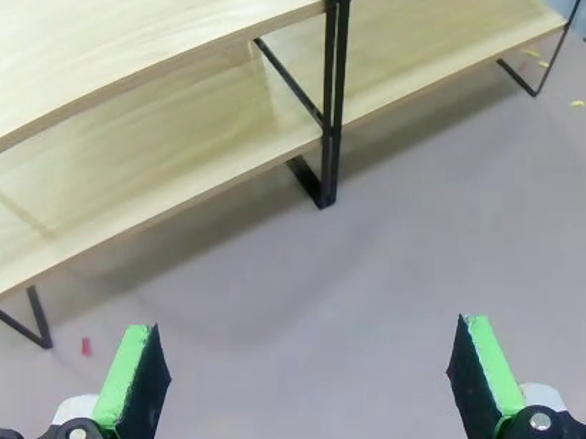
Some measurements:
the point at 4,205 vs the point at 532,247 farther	point at 532,247
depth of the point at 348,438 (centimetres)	55.0
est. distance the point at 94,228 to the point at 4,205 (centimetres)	11.9
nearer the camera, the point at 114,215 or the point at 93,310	point at 114,215
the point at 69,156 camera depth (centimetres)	53.8
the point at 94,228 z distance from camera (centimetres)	49.6
